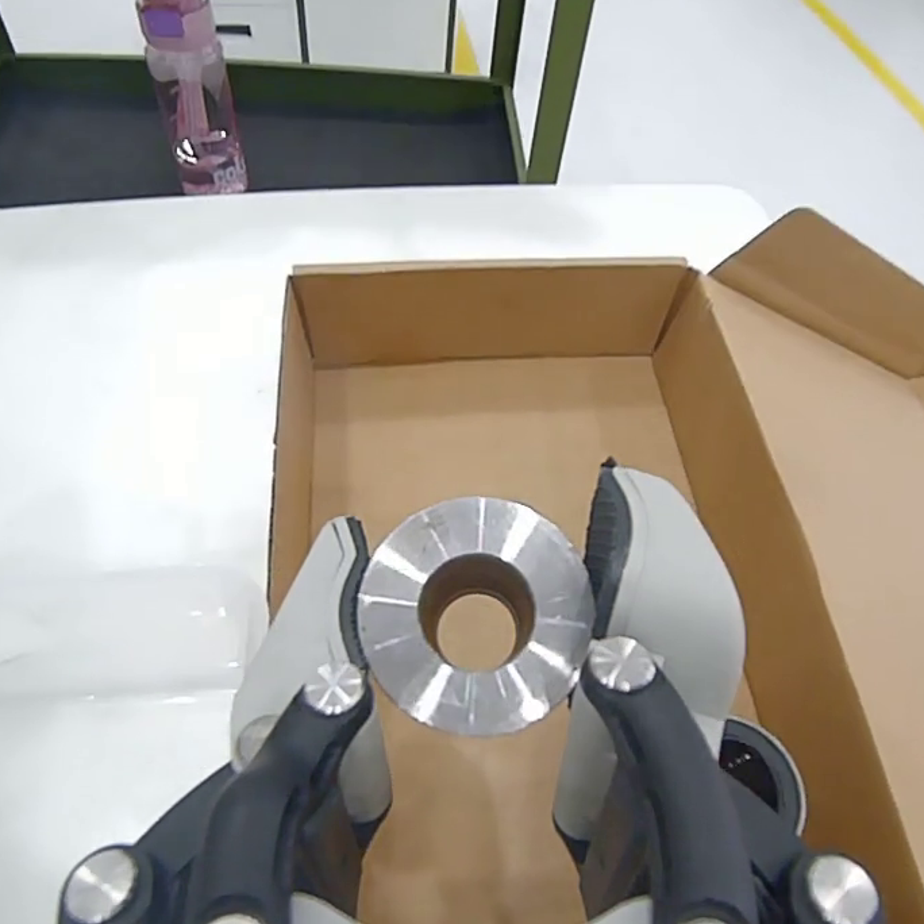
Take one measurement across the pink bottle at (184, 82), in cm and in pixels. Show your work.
Real span ~ 7.2 cm
Edge pixels: (156, 88), (226, 74)
Span in the image = sqrt((226 - 156)**2 + (88 - 74)**2) = 71 px
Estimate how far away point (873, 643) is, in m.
0.252
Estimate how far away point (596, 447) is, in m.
0.359
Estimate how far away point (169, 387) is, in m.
0.365
